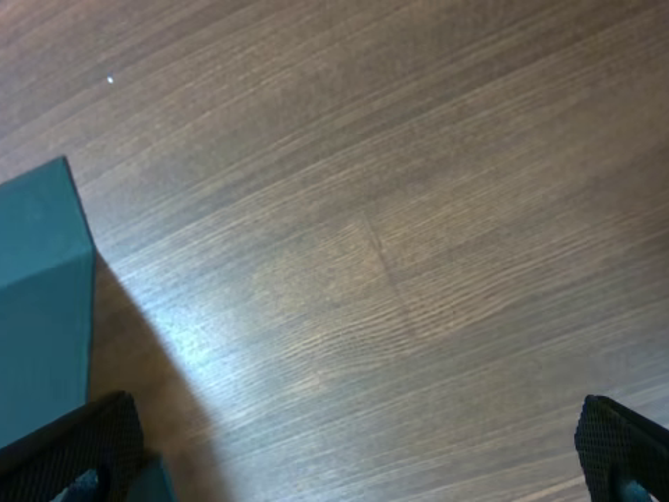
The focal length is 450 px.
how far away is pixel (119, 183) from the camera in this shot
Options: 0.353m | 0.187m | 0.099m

0.353m

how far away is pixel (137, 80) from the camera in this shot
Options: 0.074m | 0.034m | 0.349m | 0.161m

0.349m

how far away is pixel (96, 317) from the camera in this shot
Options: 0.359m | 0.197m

0.359m

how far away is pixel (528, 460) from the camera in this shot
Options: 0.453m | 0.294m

0.294m

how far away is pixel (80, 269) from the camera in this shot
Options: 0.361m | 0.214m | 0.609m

0.361m

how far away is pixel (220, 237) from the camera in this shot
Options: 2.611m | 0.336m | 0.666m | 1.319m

0.336m

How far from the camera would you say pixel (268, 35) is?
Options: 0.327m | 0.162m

0.327m

